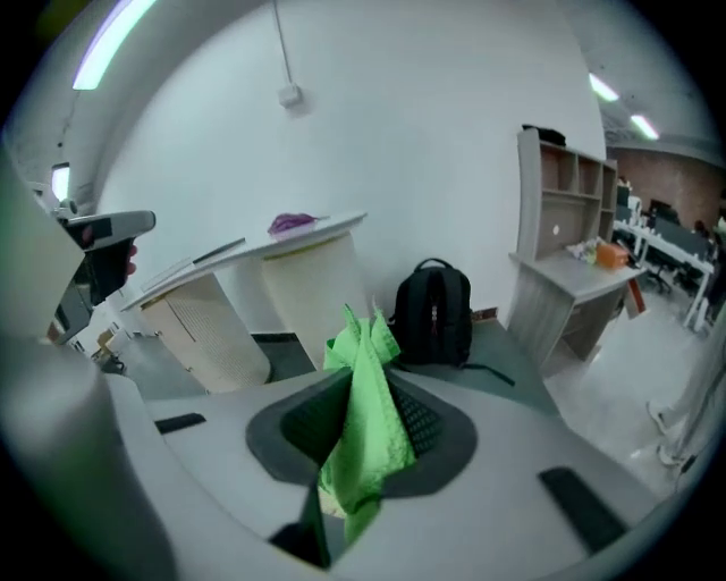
Tell me the distance between the camera and the spot at pixel column 394, row 215.
a) 703mm
b) 371mm
-> a
Checking: how far is the spot at pixel column 453, row 207 from the spot at pixel column 285, row 268?
a) 718mm
b) 1489mm
-> a
how far the spot at pixel column 385, row 293 from the spot at pixel column 436, row 240
a) 756mm
b) 369mm
-> b
Quick one: depth of the spot at pixel column 453, row 207?
a) 96mm
b) 665mm
c) 349mm
d) 183mm
-> b
What's the depth to the spot at pixel column 473, row 226?
a) 697mm
b) 159mm
c) 261mm
d) 426mm
-> a
